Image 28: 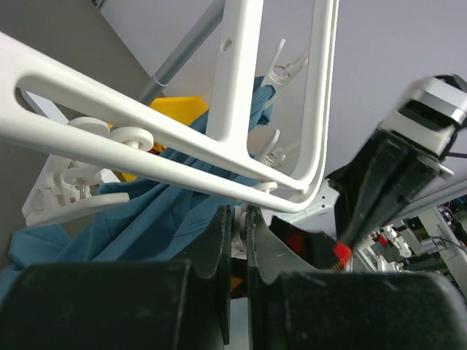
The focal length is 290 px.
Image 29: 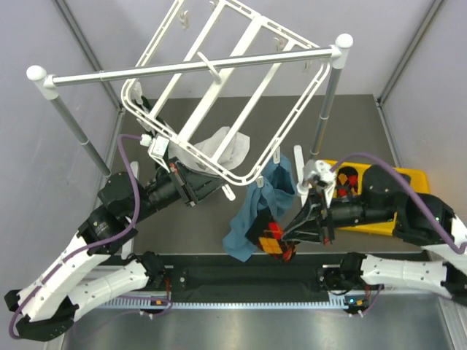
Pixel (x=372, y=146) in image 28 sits 11 inches from the camera.
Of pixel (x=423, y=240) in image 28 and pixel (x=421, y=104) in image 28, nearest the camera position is pixel (x=421, y=104) in image 28.
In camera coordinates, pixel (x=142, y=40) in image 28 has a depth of 32 inches.
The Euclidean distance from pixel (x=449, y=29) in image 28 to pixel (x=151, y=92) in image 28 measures 25 inches.
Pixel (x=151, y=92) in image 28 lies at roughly 16 inches from the camera.
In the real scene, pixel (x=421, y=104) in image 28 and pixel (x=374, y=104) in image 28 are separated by 20 inches, point to point.
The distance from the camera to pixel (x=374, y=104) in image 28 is 28 inches.
